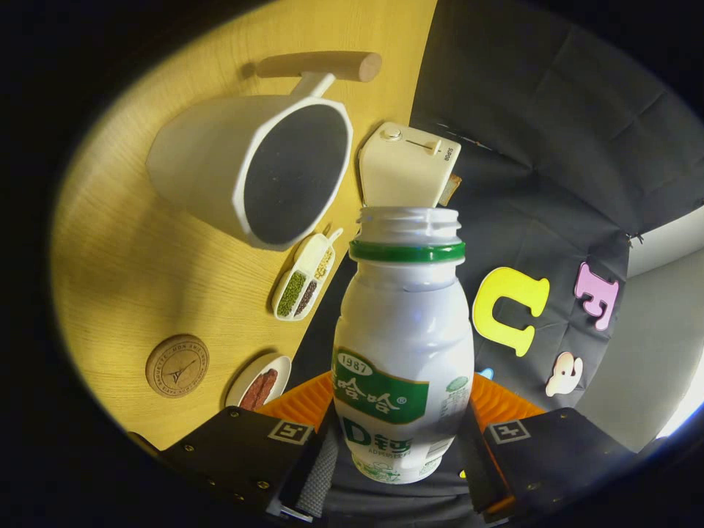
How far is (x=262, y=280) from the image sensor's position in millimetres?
368

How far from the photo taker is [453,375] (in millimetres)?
72

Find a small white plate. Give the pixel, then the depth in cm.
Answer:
(277, 365), 46.3 cm

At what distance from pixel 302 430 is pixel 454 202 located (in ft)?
3.095

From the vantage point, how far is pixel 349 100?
326 millimetres

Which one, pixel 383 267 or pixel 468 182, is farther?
pixel 468 182

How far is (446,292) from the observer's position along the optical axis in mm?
75

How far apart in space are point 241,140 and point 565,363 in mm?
1265

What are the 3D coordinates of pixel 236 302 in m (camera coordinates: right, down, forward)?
(-0.171, 0.060, 0.319)

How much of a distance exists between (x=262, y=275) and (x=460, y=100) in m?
1.082

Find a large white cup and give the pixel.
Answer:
(258, 169)

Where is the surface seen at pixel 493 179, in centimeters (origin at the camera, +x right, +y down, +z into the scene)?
(59.8, -44.6, 86.8)

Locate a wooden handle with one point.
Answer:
(320, 65)

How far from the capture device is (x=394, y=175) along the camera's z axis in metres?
0.491

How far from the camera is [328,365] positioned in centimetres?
71.7

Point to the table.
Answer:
(140, 264)

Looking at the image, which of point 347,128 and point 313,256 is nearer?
point 347,128

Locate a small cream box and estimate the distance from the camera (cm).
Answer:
(409,169), 46.8 cm

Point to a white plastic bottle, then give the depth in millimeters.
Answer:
[402, 331], 72 millimeters

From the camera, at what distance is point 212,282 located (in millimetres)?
257

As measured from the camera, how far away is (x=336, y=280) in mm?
775

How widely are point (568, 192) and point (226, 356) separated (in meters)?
1.539

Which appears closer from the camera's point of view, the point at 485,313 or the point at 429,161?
the point at 429,161
